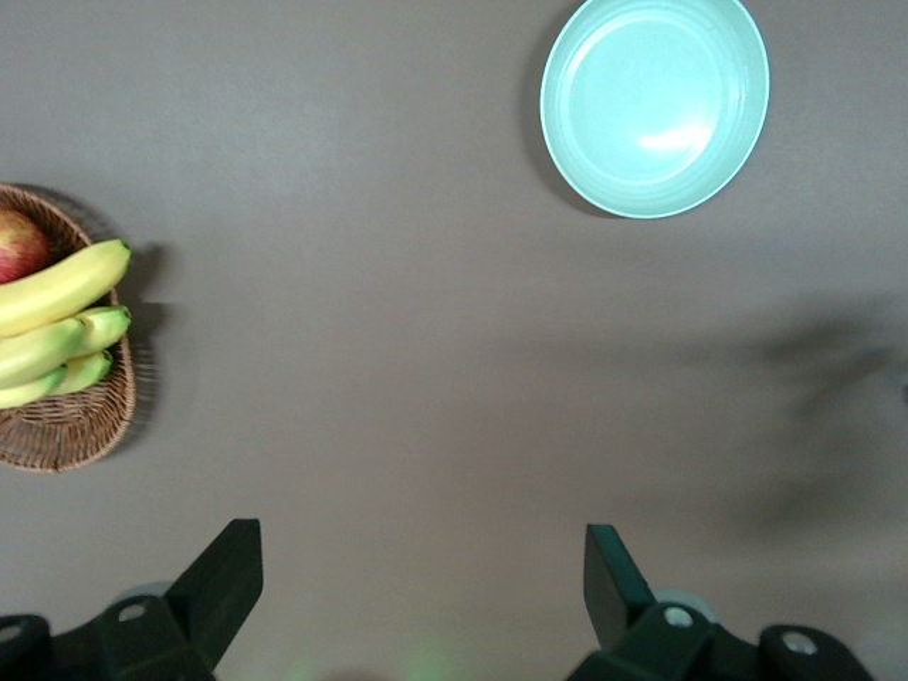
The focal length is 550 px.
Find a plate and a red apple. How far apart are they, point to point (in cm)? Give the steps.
Plate: at (654, 98), depth ≈ 48.8 cm
Red apple: at (23, 241), depth ≈ 45.7 cm
Difference across the image ≈ 55.7 cm
Depth difference = 48.8 - 45.7 = 3.1 cm
Straight-line distance = sqrt(difference across the image^2 + depth difference^2) = sqrt(55.7^2 + 3.1^2) = 55.8 cm
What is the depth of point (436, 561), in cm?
62.1
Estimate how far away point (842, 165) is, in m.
0.51
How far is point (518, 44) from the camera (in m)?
0.48
